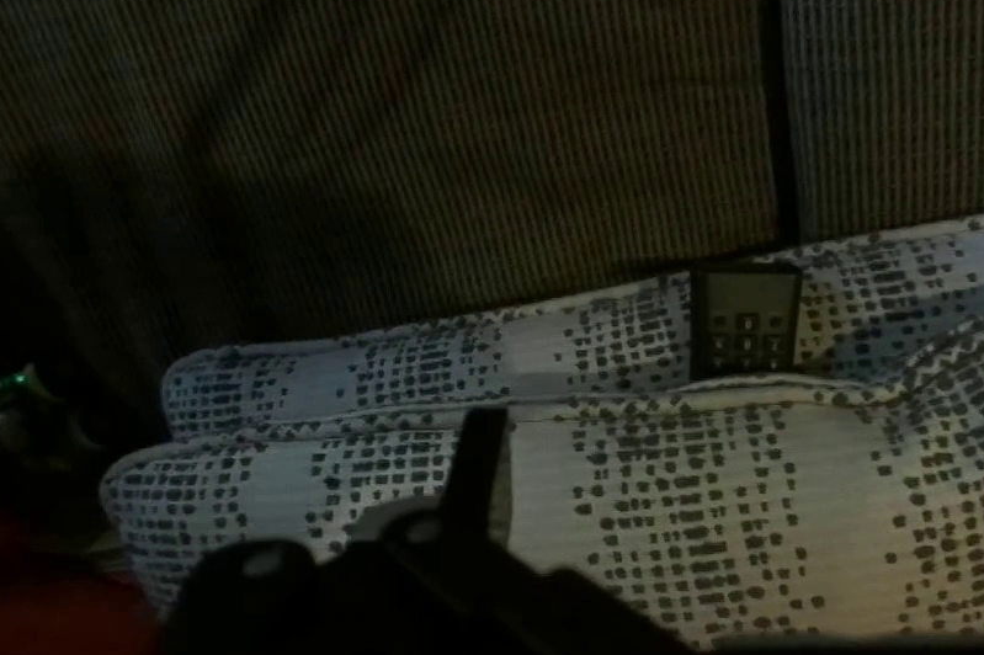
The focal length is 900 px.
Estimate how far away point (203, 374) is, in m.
0.500
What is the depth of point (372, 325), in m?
0.526
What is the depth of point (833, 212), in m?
0.461
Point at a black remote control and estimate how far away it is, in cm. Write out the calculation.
Pixel: (745, 319)
Edges: (690, 321), (797, 319)
Size in the image = sqrt((797 - 690)^2 + (321 - 319)^2) = 107 px
Actual size: about 4.9 cm
Distance = focal length * actual size / size in the image = 900 * 4.9 / 107 = 41.2 cm
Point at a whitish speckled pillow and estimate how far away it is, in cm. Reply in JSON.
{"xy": [681, 525], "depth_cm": 35.1}
